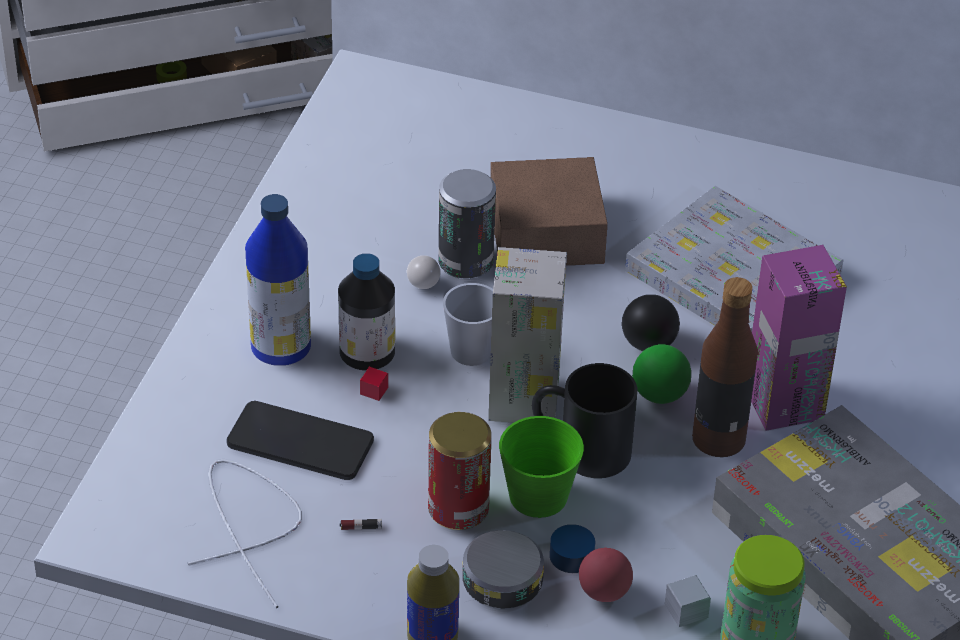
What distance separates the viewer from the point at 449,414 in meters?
2.662

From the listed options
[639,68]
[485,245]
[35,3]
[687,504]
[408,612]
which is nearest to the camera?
[408,612]

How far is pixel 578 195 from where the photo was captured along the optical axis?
3.006 meters

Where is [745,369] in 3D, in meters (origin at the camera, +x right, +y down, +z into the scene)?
(0.285, 0.053, 2.703)

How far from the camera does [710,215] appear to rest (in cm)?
303.7

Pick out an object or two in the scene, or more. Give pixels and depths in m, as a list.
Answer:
- box (796,335): 2.726 m
- can (459,470): 2.637 m

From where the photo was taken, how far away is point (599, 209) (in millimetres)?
2988

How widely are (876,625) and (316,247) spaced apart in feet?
2.814

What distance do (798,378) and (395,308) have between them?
489 mm

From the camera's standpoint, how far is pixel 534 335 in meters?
2.726

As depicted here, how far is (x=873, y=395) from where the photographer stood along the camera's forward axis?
9.406 ft

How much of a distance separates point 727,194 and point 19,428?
1.198 m

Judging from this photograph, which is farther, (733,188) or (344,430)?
(733,188)

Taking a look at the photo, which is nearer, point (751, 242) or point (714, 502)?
point (714, 502)

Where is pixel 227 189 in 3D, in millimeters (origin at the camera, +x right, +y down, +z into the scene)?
(-409, -211, 4079)

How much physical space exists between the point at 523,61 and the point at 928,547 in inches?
36.12

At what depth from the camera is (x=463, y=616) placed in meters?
2.622

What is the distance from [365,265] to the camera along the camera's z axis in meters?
2.801
